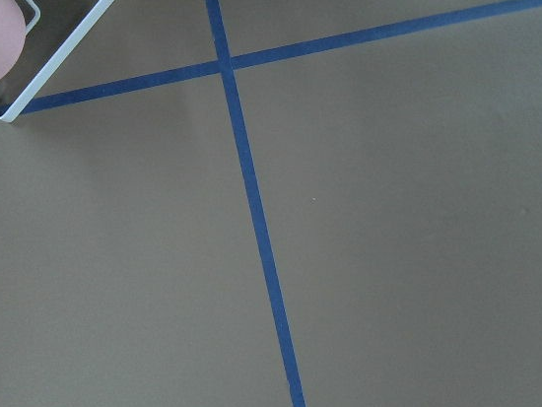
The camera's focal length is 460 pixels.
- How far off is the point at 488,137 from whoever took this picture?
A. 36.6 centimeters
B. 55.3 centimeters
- A. 36.6 centimeters
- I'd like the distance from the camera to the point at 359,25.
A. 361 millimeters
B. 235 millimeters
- A. 361 millimeters
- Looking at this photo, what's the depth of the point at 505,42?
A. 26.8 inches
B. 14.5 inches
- B. 14.5 inches
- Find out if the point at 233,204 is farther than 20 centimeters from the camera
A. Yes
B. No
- A. Yes
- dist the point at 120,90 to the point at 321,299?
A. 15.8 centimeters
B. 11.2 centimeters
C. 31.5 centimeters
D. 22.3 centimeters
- D. 22.3 centimeters
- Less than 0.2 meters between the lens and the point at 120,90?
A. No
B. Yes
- A. No
